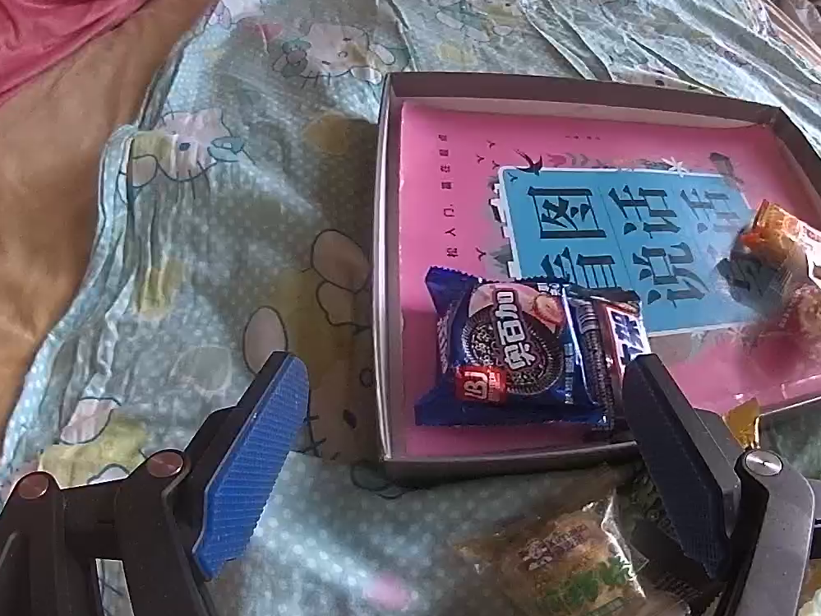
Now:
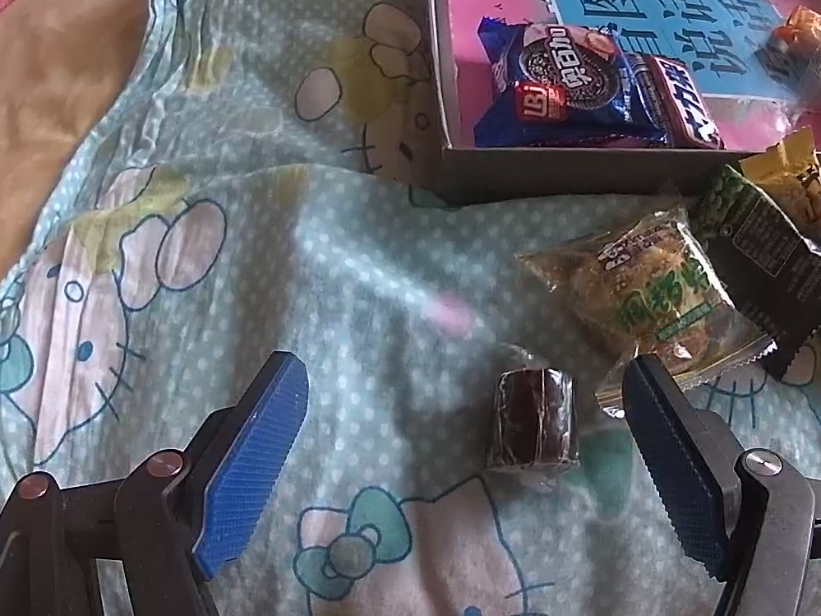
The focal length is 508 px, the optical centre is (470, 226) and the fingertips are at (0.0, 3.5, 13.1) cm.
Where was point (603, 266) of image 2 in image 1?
[527, 565]
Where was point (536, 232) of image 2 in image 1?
[469, 516]
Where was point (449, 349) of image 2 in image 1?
out of view
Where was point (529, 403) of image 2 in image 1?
out of view
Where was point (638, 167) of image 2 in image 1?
[572, 458]
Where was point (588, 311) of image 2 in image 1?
[512, 592]
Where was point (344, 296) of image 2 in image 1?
[294, 580]
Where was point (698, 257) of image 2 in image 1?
[618, 554]
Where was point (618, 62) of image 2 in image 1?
[564, 334]
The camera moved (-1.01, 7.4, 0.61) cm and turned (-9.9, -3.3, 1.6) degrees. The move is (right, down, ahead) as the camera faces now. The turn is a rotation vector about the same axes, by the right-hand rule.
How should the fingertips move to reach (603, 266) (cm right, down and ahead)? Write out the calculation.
Match in image 1: (527, 565)
Lens distortion: too large to triangulate
Depth ~ 15.2 cm
Right of the camera = (x - centre x) * depth / focal length = (603 - 470) * 15.2 / 508 = 4.0 cm
Down from the camera = (y - centre y) * depth / focal length = (266 - 226) * 15.2 / 508 = 1.2 cm
Offset = (right, down, depth) - fingertips = (4.0, 1.2, 15.2) - (0.0, 3.5, 13.1) = (4.0, -2.3, 2.1) cm
Between the fingers? no
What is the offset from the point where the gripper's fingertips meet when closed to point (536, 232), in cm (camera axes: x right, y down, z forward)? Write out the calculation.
Match in image 1: (469, 516)
Lens distortion: too large to triangulate
Depth ~ 17.3 cm
Right of the camera = (x - centre x) * depth / focal length = (536 - 470) * 17.3 / 508 = 2.2 cm
Down from the camera = (y - centre y) * depth / focal length = (232 - 226) * 17.3 / 508 = 0.2 cm
Offset = (right, down, depth) - fingertips = (2.2, 0.2, 17.3) - (0.0, 3.5, 13.1) = (2.2, -3.3, 4.2) cm
Between the fingers? no
